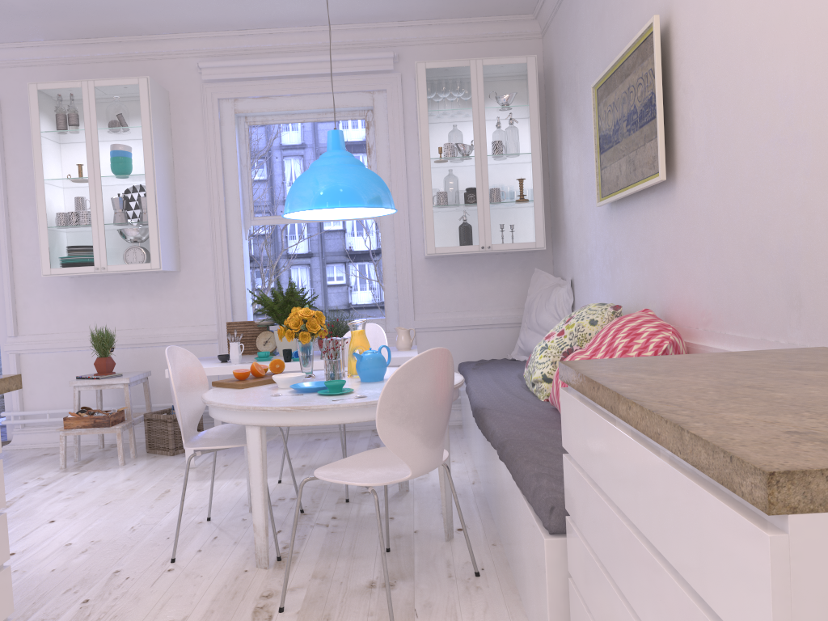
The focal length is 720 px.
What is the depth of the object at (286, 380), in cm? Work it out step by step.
Opposite edges: (271, 377), (305, 375)
Actual span: about 14.8 cm
Span in the image = sqrt((305 - 271)^2 + (377 - 375)^2) = 34 px
Depth = focal length * actual span / span in the image = 720 * 14.8 / 34 = 313.4 cm
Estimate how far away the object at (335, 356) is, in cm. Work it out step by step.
Opposite edges: (335, 337), (332, 379)
Actual span: about 20.4 cm
Span in the image = sqrt((335 - 332)^2 + (379 - 337)^2) = 42 px
Depth = focal length * actual span / span in the image = 720 * 20.4 / 42 = 349.7 cm
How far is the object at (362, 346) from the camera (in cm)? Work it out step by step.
Opposite edges: (357, 319), (356, 376)
Actual span: about 26.5 cm
Span in the image = sqrt((357 - 356)^2 + (376 - 319)^2) = 57 px
Depth = focal length * actual span / span in the image = 720 * 26.5 / 57 = 334.7 cm
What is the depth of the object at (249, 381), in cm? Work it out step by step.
Opposite edges: (212, 386), (272, 376)
Actual span: about 28.4 cm
Span in the image = sqrt((272 - 212)^2 + (386 - 376)^2) = 61 px
Depth = focal length * actual span / span in the image = 720 * 28.4 / 61 = 335.2 cm
